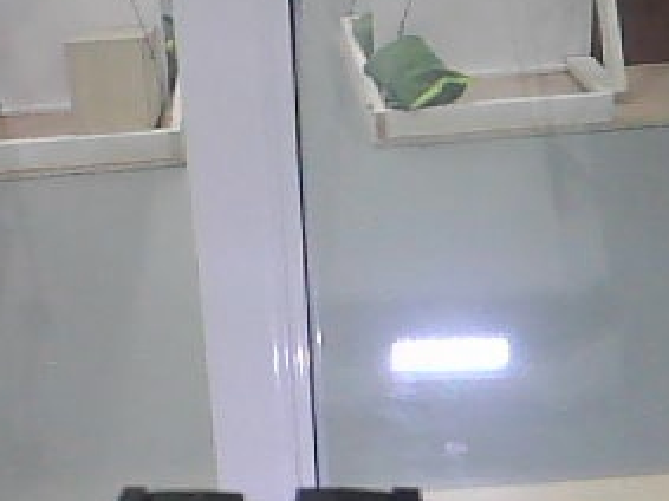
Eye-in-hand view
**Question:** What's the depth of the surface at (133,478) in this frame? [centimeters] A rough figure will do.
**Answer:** 97 cm

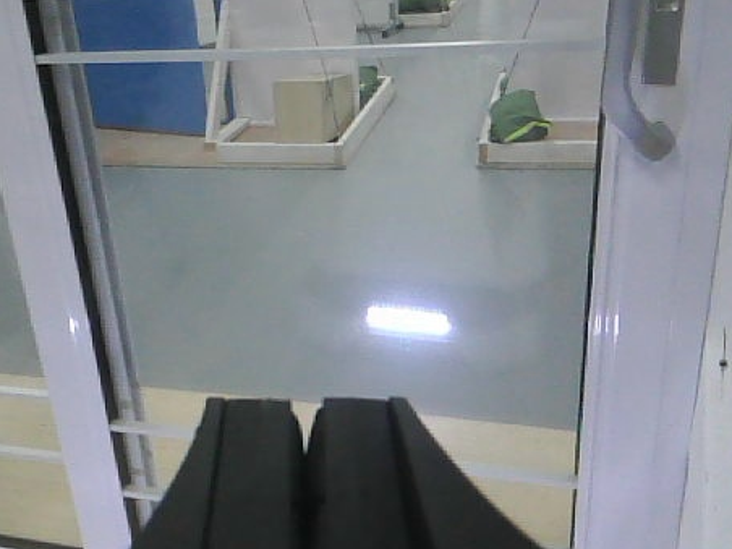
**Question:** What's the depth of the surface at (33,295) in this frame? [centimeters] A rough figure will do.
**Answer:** 96 cm

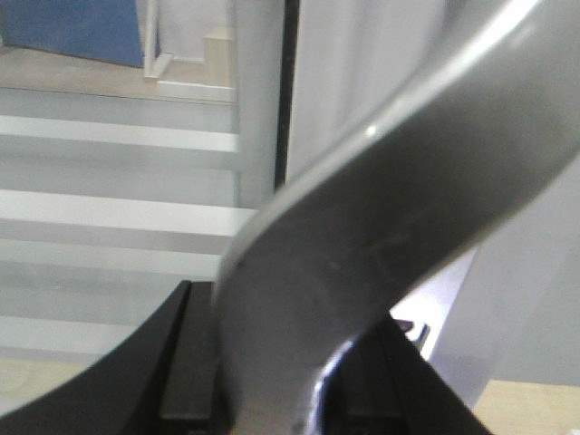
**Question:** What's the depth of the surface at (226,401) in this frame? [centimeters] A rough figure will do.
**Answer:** 8 cm

